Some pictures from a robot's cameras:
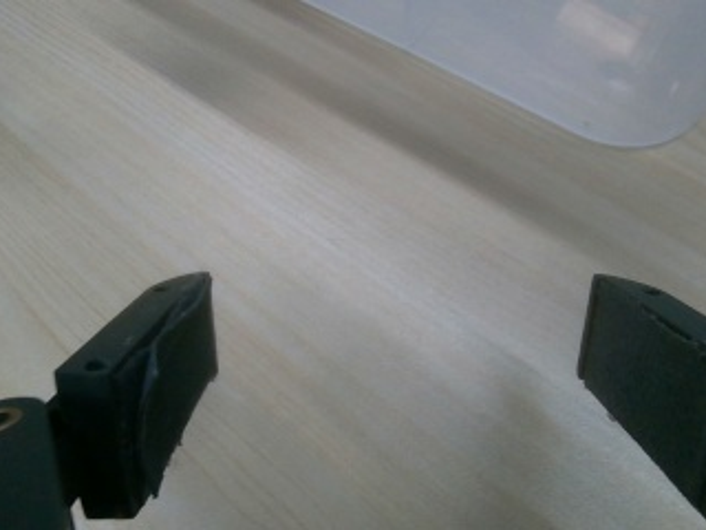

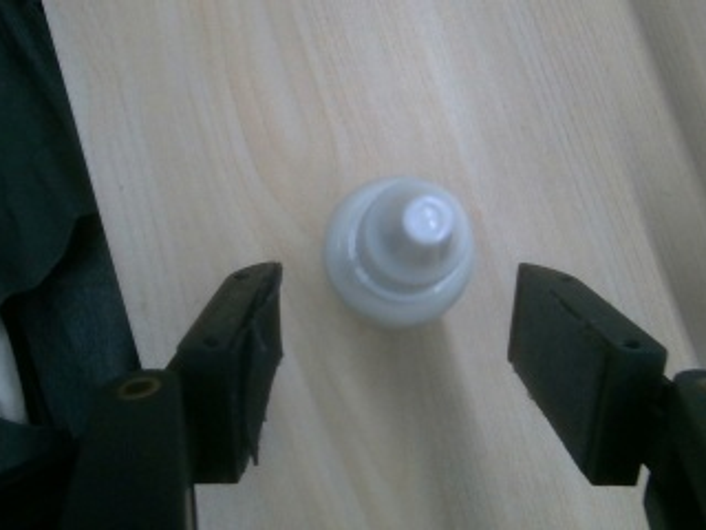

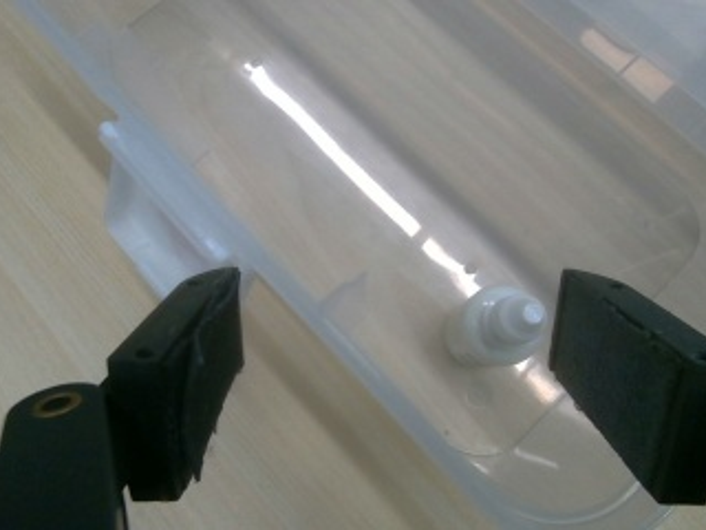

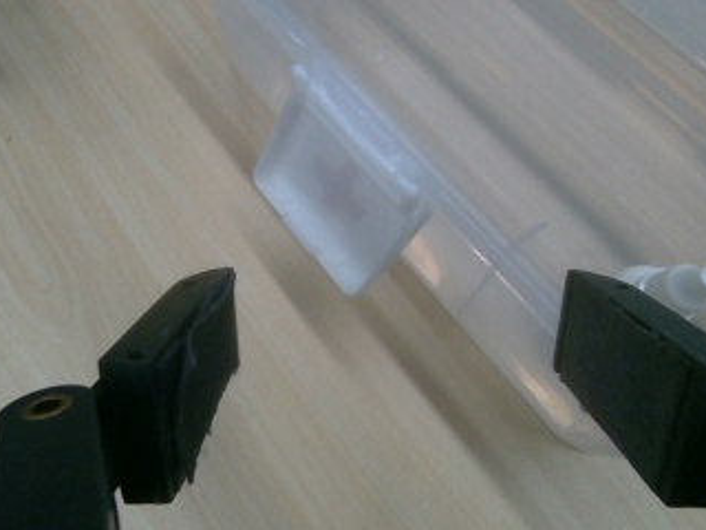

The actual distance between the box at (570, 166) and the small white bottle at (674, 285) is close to 0.116 m.
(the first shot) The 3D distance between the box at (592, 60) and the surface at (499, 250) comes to 0.080 m.
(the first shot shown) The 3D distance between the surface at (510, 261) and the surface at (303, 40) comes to 0.108 m.
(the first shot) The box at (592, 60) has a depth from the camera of 0.160 m.
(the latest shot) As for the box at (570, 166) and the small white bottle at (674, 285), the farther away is the box.
